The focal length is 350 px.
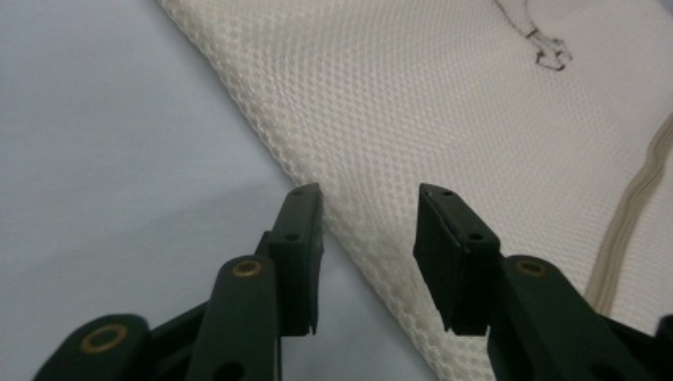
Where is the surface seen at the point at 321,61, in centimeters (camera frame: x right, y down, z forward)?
(-0.6, -5.2, 13.9)

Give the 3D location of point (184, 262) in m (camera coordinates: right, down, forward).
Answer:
(-0.047, 0.022, 0.107)

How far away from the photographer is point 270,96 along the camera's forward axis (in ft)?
0.37

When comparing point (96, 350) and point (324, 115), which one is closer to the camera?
point (96, 350)

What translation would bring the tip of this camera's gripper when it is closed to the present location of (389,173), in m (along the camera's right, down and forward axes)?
(0.011, -0.014, 0.023)

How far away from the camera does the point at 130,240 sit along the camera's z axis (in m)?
0.10

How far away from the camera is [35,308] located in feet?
0.29

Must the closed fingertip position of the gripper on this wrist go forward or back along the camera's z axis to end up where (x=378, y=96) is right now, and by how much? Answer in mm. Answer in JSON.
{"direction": "forward", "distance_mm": 39}

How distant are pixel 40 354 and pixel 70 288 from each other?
0.02m

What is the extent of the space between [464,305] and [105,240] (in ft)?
0.33

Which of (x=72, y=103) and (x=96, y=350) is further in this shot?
(x=72, y=103)

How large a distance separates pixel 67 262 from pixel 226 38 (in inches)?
3.13

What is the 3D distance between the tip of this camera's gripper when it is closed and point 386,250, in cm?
1.4

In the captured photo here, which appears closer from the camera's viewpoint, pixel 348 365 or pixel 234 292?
pixel 234 292

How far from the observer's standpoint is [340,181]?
11.7 centimetres

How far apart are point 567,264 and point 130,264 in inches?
7.76

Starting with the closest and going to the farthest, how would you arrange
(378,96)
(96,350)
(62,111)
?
(96,350) < (62,111) < (378,96)

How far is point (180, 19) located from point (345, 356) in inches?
5.10

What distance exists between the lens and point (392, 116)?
153mm

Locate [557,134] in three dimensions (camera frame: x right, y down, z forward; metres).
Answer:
(0.131, -0.034, 0.203)

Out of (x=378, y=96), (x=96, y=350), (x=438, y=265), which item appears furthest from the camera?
(x=378, y=96)

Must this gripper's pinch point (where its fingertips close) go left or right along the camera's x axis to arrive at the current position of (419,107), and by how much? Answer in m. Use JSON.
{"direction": "right", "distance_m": 0.030}

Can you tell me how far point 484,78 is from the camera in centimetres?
19.3

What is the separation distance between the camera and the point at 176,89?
0.11 meters

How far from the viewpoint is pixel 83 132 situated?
0.11 metres

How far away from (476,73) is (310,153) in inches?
5.01

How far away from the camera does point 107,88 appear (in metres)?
0.12
